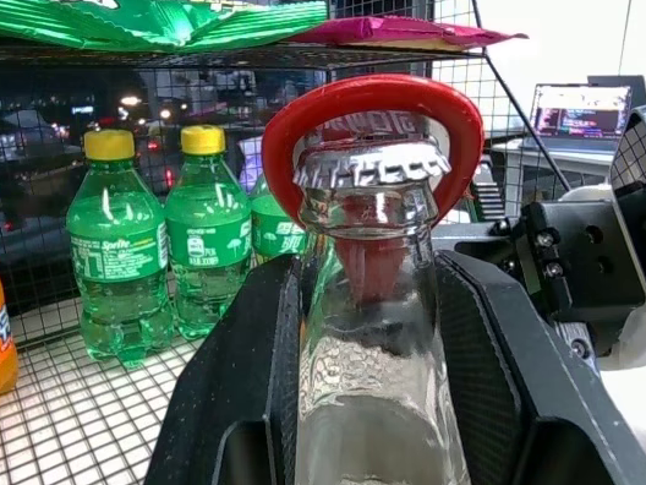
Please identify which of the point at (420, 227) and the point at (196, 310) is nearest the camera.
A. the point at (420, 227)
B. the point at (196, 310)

A

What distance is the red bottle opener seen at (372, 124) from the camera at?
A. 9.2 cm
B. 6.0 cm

A

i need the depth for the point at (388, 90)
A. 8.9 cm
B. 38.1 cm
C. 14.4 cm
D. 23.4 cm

A

